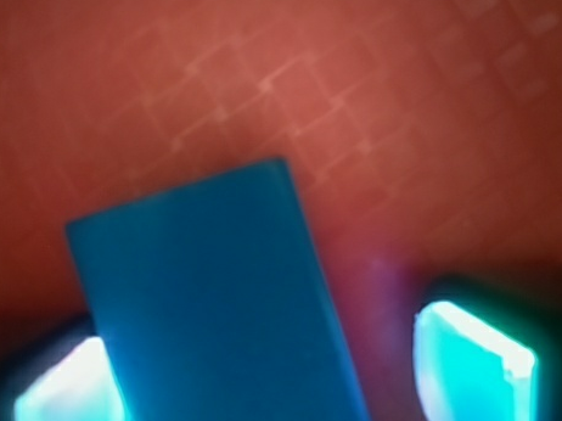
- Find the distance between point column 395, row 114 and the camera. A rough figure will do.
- 3 inches
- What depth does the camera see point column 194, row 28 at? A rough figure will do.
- 3 inches
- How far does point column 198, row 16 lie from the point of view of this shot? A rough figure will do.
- 3 inches
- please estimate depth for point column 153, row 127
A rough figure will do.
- 3 inches
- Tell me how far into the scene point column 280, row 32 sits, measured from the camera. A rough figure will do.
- 3 inches
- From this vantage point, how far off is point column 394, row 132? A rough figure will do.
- 3 inches
